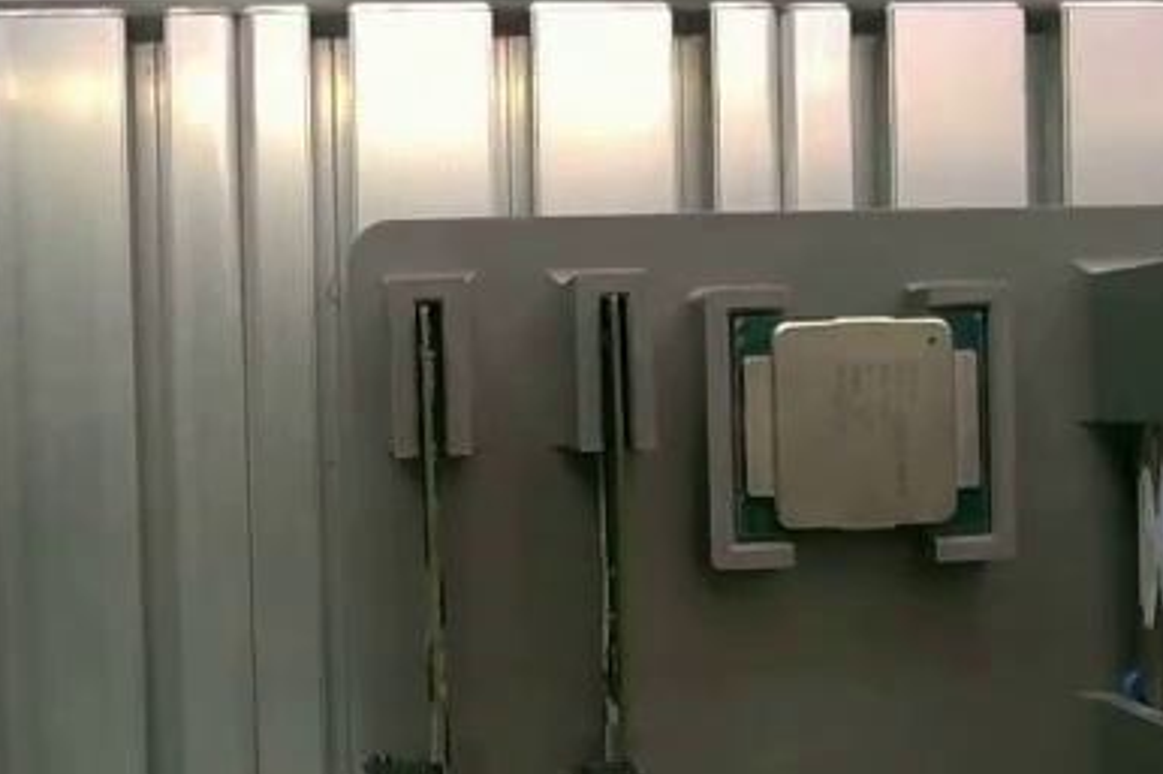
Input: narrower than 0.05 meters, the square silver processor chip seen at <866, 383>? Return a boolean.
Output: True
